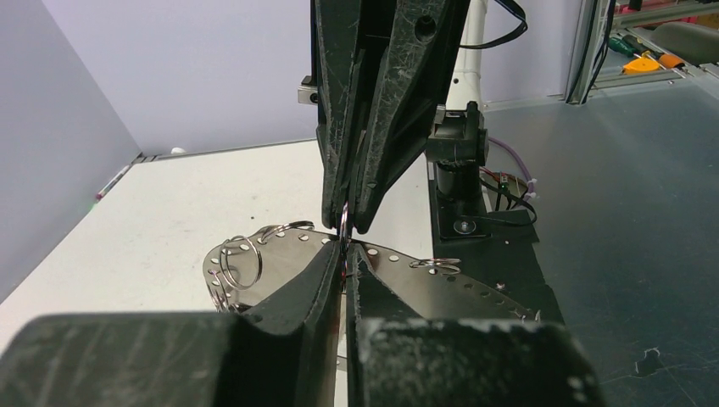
Relative to the camera, the spot at pixel 97,287 sits at a depth of 58.3 centimeters.
Relative to the camera, the spot at pixel 571,331 sits at a depth of 38.3 centimeters.
Relative to the camera, the spot at pixel 335,280 sits at a depth of 10.5 centimeters.
Relative to the camera, the spot at pixel 247,115 sits at a depth of 86.5 centimeters.
Relative to the camera, the spot at pixel 523,184 sits at a depth of 56.8 centimeters.
Relative to the camera, the spot at pixel 662,106 sits at a depth of 65.6 centimeters.
The depth at the spot at pixel 261,87 is 81.4 centimeters.
Taking depth into account, the spot at pixel 523,184 and the spot at pixel 662,106 are 34.0 centimeters apart.
